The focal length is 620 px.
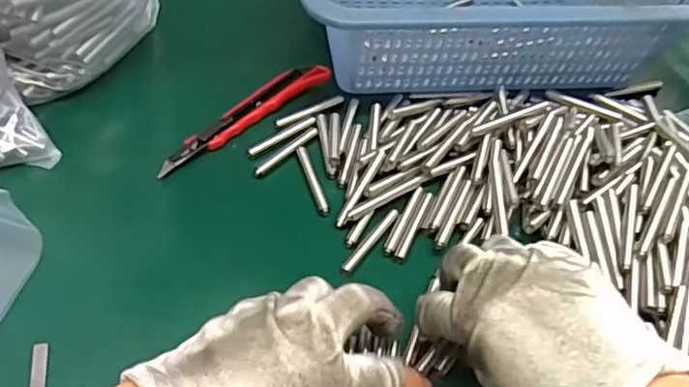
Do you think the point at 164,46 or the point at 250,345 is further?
the point at 164,46

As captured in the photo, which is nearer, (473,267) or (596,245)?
(473,267)

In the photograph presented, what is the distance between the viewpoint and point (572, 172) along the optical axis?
0.409 metres

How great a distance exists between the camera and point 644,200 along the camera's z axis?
385mm

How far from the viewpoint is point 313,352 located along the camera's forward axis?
27.3 centimetres

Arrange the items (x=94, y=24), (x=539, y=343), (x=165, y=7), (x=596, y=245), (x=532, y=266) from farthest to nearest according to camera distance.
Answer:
(x=165, y=7)
(x=94, y=24)
(x=596, y=245)
(x=532, y=266)
(x=539, y=343)

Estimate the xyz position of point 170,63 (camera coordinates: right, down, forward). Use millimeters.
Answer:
(-237, -178, 848)

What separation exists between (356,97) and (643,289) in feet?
0.784

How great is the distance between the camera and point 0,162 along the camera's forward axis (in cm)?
40.6

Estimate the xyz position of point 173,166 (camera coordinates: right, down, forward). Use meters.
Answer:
(-0.115, -0.018, 0.419)

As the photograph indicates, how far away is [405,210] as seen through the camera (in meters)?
0.405

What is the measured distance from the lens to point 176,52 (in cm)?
85.3

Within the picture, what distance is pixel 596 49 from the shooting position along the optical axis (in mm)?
471

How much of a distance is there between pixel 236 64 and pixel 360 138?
0.485 metres

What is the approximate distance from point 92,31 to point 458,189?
0.277 meters

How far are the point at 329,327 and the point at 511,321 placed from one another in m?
0.081

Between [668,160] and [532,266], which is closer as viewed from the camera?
[532,266]

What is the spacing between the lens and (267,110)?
0.456 metres

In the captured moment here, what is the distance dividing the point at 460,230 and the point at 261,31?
587 mm

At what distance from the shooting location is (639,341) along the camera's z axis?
0.262 m

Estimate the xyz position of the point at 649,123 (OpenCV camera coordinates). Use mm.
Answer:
(222, -51, 451)

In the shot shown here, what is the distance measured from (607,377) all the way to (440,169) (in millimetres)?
203

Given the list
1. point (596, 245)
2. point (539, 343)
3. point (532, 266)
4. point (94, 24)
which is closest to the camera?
point (539, 343)
